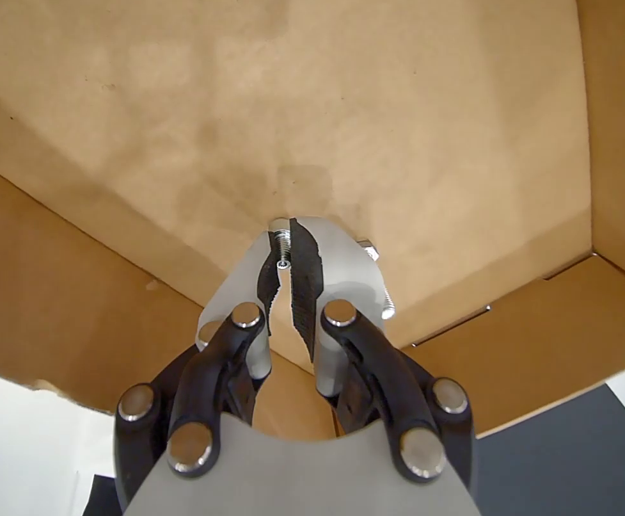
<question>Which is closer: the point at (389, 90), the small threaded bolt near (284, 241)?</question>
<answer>For the point at (389, 90) versus the small threaded bolt near (284, 241), closer to the camera is the point at (389, 90).</answer>
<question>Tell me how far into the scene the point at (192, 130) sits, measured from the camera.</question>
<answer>The point at (192, 130) appears at a camera distance of 107 millimeters.</answer>
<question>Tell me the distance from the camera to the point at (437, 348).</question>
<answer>The distance between the lens and the point at (437, 348) is 212 millimeters.</answer>
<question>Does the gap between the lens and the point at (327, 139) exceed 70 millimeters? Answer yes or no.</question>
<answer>Yes</answer>
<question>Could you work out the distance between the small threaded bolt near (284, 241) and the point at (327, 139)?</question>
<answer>The 3D distance between the small threaded bolt near (284, 241) and the point at (327, 139) comes to 47 millimeters.</answer>
